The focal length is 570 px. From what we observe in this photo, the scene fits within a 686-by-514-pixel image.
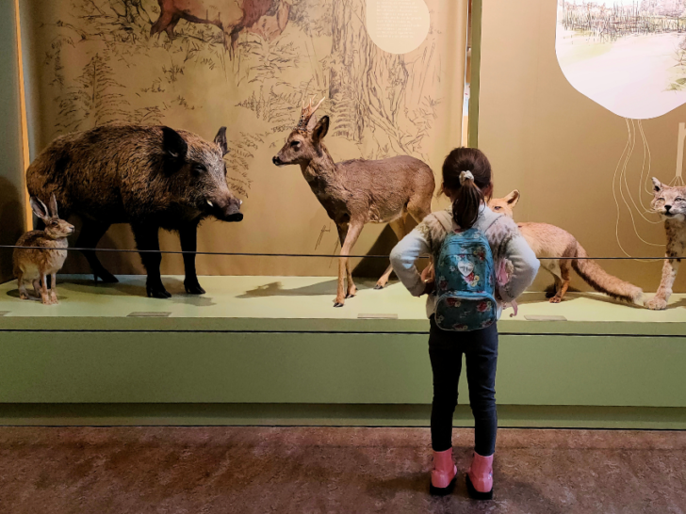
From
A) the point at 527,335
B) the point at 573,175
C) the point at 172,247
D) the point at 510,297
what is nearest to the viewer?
the point at 510,297

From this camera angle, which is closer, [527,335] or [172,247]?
[527,335]

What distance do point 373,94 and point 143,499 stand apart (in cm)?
228

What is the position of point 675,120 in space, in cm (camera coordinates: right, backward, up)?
(170, -279, 70)

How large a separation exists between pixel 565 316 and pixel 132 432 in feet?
6.54

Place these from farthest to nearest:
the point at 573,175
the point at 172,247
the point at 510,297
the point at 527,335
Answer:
the point at 172,247, the point at 573,175, the point at 527,335, the point at 510,297

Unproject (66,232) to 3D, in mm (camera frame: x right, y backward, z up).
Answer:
(-1271, -2758, 116)

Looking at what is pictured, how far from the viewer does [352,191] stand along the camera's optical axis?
291 centimetres

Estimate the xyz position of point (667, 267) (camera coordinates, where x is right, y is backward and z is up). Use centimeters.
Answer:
(160, -270, -5)

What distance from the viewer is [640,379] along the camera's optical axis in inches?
95.5

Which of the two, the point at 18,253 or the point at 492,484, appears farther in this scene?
the point at 18,253

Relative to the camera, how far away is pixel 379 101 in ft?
10.6

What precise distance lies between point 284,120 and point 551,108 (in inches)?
57.2

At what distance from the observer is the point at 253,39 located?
318 cm

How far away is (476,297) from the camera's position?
5.72ft

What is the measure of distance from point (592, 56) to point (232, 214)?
6.40 ft

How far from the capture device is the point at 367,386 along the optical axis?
254 cm

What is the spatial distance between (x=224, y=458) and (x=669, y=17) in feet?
9.62

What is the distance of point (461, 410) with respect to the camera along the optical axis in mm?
2556

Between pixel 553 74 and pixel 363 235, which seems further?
pixel 363 235

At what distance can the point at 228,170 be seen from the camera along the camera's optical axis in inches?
130

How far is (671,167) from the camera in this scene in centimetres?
282

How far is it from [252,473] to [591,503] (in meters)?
1.23
